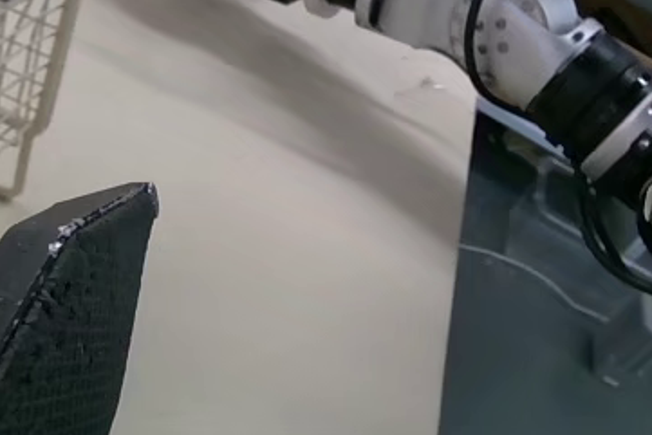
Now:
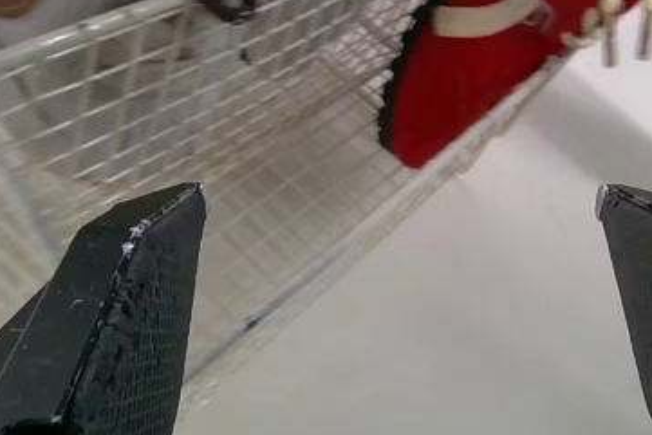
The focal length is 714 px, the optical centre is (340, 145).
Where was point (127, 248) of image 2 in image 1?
on the gripper
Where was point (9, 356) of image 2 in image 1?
on the gripper
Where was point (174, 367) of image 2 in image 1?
on the gripper
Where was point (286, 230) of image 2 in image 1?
out of view
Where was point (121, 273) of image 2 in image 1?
on the gripper
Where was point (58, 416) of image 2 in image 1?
on the gripper
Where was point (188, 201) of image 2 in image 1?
on the gripper
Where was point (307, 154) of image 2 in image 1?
out of view
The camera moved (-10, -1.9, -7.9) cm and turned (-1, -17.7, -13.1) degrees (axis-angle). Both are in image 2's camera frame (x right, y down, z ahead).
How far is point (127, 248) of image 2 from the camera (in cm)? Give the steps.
Same point in image 1: it moves with the camera, so can't triangulate
Depth by eye ~ 7.3 cm
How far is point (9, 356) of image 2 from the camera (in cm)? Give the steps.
Same point in image 1: it moves with the camera, so can't triangulate
Depth by eye ~ 6.2 cm
